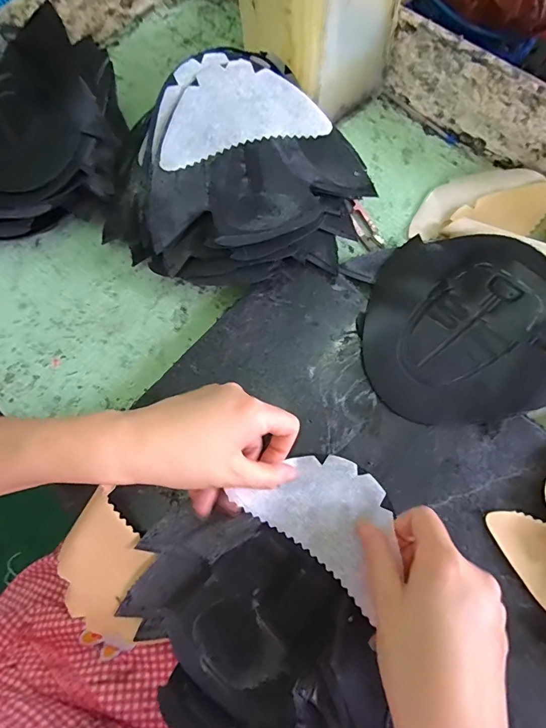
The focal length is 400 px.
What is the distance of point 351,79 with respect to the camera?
42.2 centimetres

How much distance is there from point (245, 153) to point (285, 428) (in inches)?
9.46

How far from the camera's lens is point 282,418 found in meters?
0.285

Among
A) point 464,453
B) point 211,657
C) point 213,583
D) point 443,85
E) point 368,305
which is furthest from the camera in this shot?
point 443,85

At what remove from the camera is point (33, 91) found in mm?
359

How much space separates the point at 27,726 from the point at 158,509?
17.6cm

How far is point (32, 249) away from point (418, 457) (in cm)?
41.9

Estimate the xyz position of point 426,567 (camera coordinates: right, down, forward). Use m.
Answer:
(0.087, 0.116, 0.230)

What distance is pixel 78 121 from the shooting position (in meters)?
0.360

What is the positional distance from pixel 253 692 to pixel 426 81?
55.2cm

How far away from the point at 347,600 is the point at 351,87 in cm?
48.3

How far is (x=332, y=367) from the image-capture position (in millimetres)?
340

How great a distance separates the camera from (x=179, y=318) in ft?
1.254

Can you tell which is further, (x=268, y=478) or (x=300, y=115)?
(x=300, y=115)

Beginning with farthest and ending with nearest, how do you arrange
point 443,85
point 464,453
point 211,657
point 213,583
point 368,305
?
point 443,85 → point 368,305 → point 464,453 → point 213,583 → point 211,657

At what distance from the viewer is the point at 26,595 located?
0.397 meters

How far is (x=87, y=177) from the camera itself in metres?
0.379

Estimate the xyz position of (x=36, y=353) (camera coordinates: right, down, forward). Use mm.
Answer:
(-222, -10, 378)

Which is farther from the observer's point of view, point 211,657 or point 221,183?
point 221,183

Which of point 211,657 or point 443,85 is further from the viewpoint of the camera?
point 443,85

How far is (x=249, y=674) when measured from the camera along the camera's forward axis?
9.84 inches

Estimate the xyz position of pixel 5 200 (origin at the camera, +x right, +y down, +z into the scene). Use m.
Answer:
(-0.237, -0.145, 0.358)

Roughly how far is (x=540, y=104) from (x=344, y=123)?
0.186m
